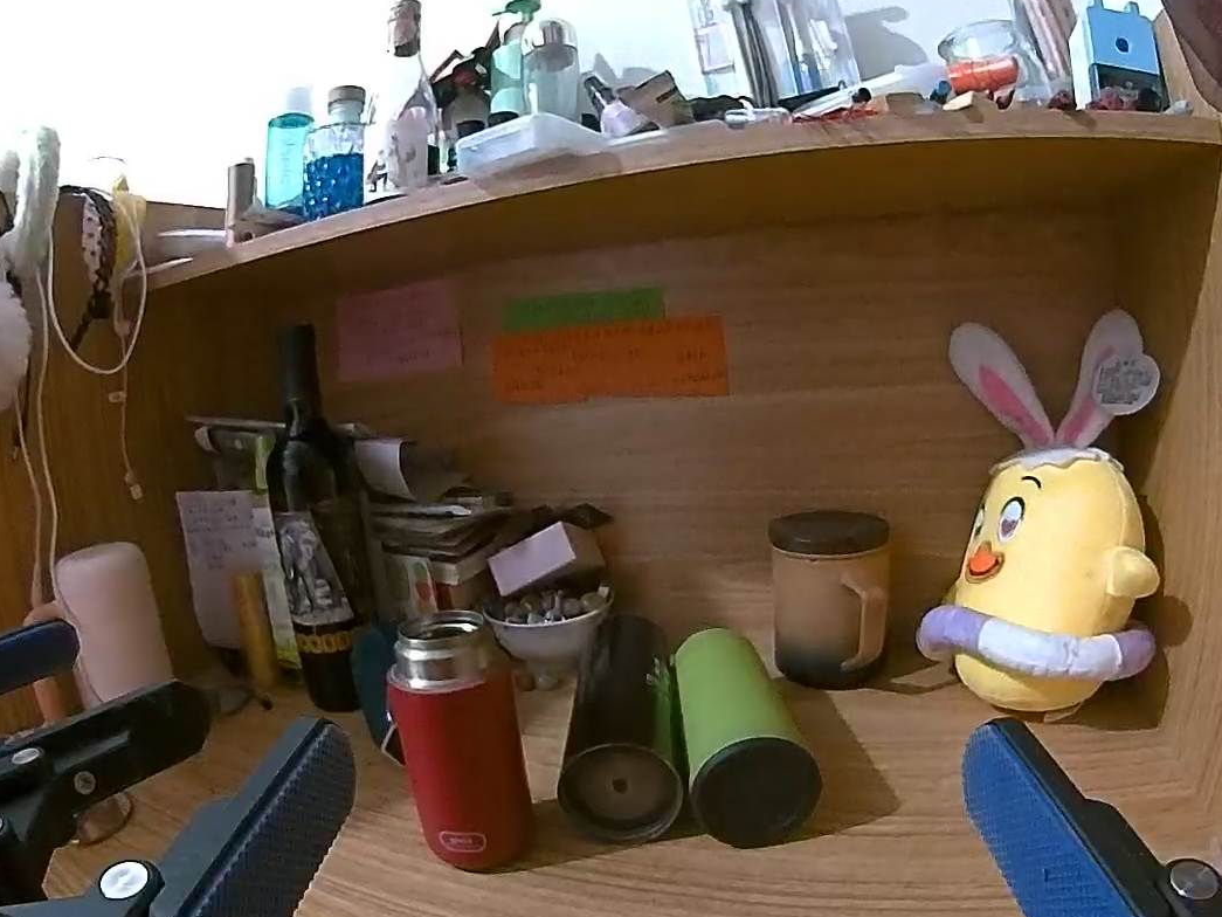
In which direction, leftward or rightward from the camera, would a sideways sweep of the red cylindrical cup bring it into contact with the green tumbler?
Answer:
rightward
To find the red cylindrical cup in the image after spotting the green tumbler, should I look right or left?
Answer:
left
